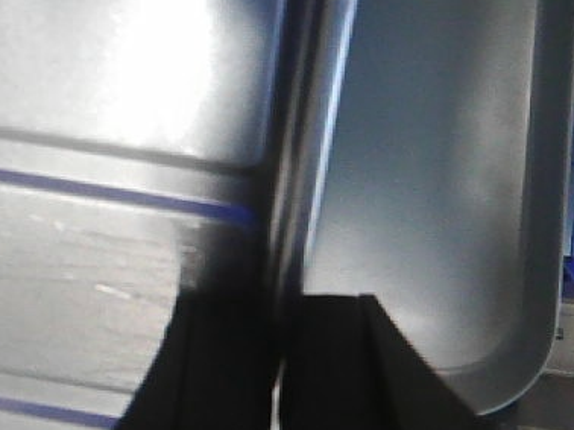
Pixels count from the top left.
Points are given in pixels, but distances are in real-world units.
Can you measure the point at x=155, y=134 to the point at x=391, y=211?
approximately 15.6 cm
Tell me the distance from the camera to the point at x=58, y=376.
approximately 15.5 cm
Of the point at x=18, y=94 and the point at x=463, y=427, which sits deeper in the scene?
the point at x=18, y=94
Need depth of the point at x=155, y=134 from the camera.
approximately 13.5 cm
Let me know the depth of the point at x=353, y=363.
approximately 9.8 cm
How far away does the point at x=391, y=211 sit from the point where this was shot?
approximately 27.7 cm
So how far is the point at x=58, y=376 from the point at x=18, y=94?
approximately 5.8 cm
